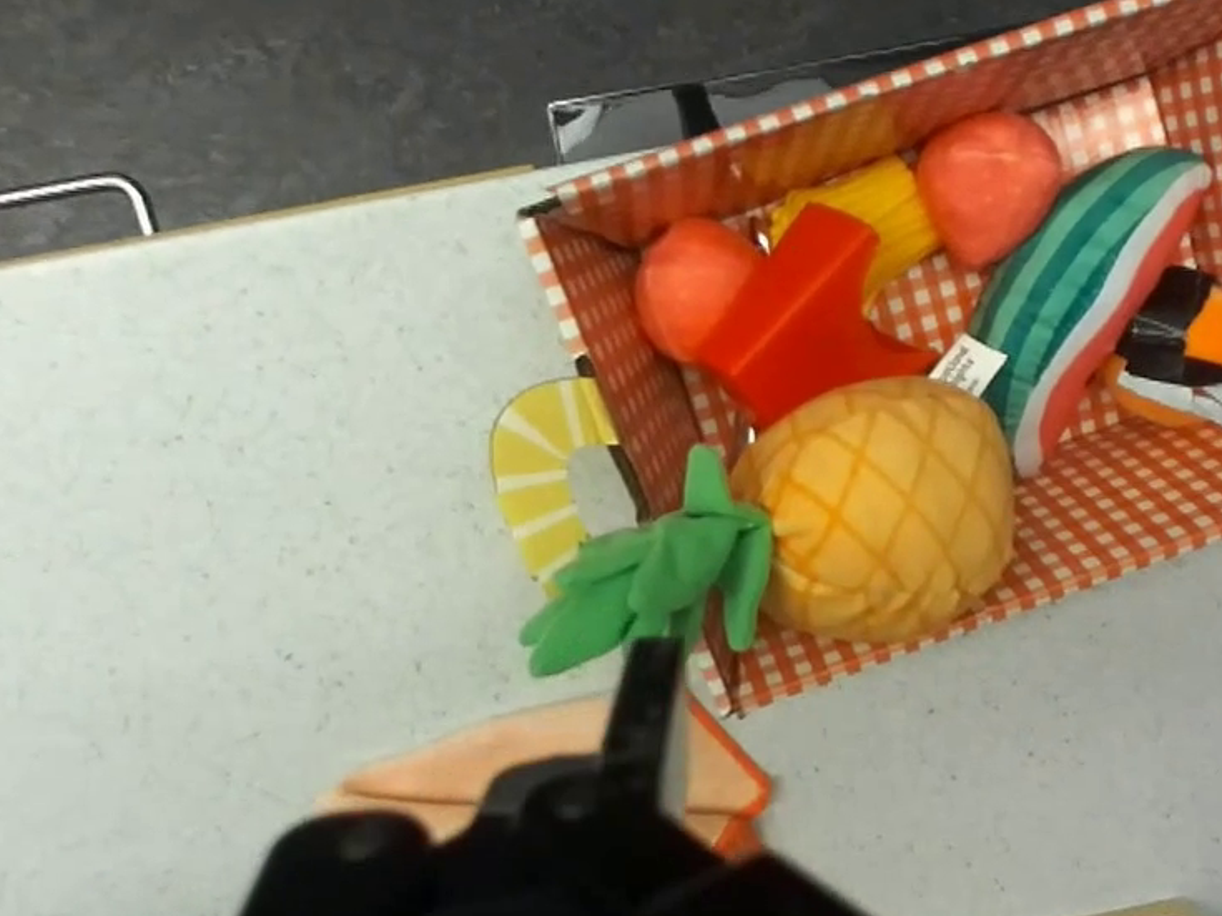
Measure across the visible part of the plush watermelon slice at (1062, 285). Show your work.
Physical size ≈ 4.8 cm
Endpoints: (1011, 254), (1124, 324)
Apparent size = √((1124 - 1011)² + (324 - 254)²) = 133 px
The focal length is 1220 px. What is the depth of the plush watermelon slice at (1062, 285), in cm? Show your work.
Distance from the camera = focal length × physical size / apparent size = 1220 × 4.8 / 133 = 44.0 cm
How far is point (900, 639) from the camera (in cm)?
39.1
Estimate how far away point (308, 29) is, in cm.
121.5
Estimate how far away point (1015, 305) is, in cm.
44.1
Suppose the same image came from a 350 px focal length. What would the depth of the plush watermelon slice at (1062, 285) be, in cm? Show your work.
Distance from the camera = focal length × physical size / apparent size = 350 × 4.8 / 133 = 12.6 cm
